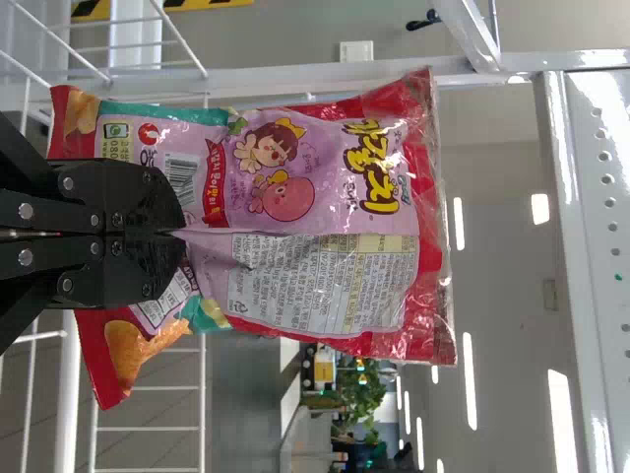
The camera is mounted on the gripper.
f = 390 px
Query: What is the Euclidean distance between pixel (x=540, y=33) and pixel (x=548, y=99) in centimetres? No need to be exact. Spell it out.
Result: one hundred thirty-four centimetres
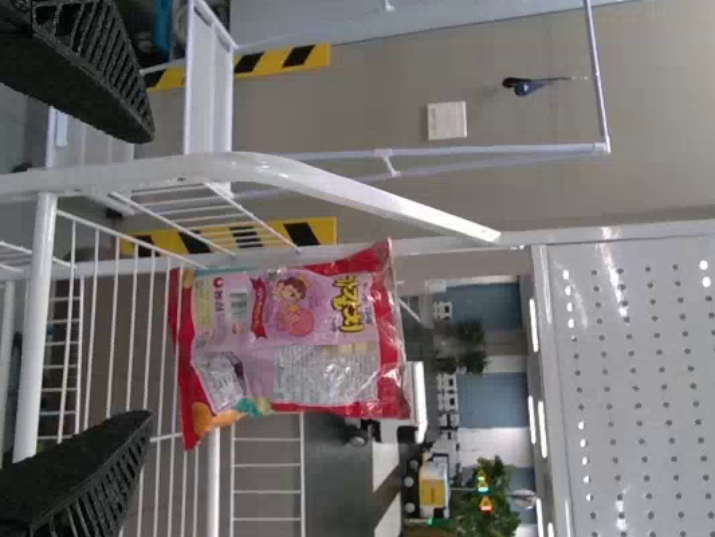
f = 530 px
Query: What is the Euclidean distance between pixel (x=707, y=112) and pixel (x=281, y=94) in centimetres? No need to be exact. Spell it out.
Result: one hundred thirty centimetres
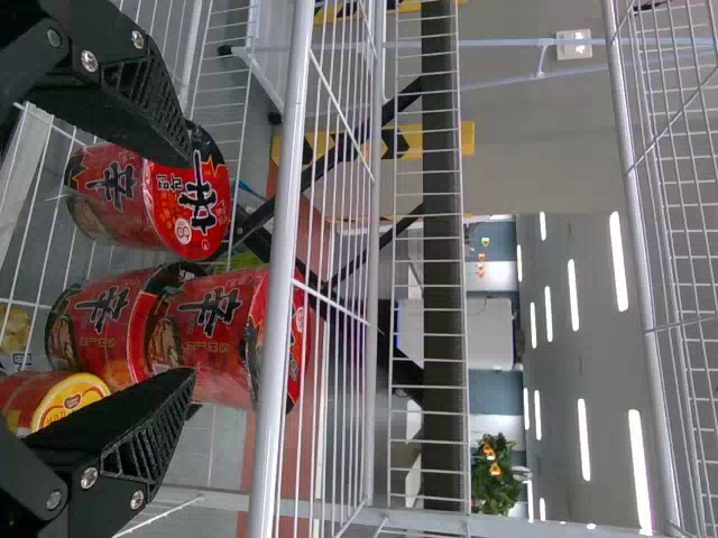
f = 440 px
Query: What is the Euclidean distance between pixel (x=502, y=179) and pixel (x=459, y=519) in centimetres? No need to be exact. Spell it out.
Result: one hundred sixty-five centimetres
